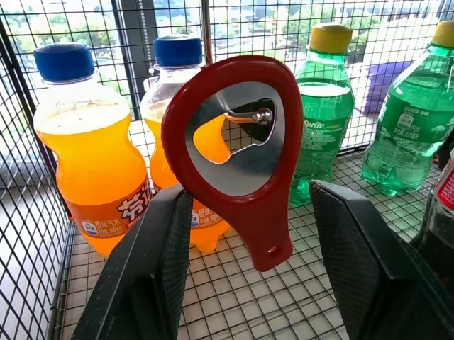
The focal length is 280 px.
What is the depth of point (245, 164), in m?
0.090
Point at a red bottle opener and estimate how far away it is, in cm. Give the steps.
Location: (246, 189)
Edges: (165, 155), (294, 166)
Size in the image = √((294 - 165)² + (166 - 155)²) = 129 px
Actual size ≈ 3.9 cm
Depth = focal length · actual size / size in the image = 280 · 3.9 / 129 = 8.5 cm
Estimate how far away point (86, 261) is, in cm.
24.2
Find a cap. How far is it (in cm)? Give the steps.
Location: (330, 37)
Edges: (311, 34), (349, 41)
Size in the image = √((349 - 311)² + (41 - 34)²) = 39 px
Actual size ≈ 3.1 cm
Depth = focal length · actual size / size in the image = 280 · 3.1 / 39 = 22.3 cm
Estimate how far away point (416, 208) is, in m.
0.305
